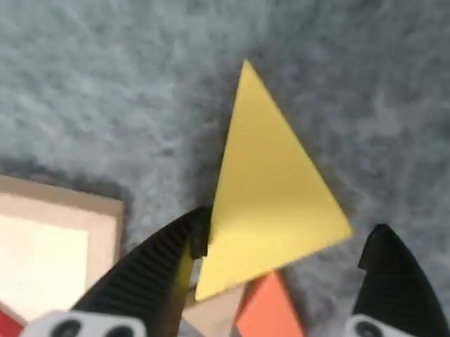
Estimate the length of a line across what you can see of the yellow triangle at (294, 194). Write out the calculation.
Actual span ≈ 3.9 cm
Endpoints: (218, 180), (338, 203)
Span in the image = √((338 − 218)² + (203 − 180)²) = 122 px
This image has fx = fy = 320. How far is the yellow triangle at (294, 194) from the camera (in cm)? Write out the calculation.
Depth = focal length × actual span ÷ span in the image = 320 × 3.9 ÷ 122 = 10.2 cm
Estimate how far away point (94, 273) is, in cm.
11.9
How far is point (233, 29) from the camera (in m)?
0.087
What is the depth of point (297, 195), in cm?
10.1
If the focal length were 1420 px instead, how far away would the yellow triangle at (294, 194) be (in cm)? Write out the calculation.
Depth = focal length × actual span ÷ span in the image = 1420 × 3.9 ÷ 122 = 45.4 cm
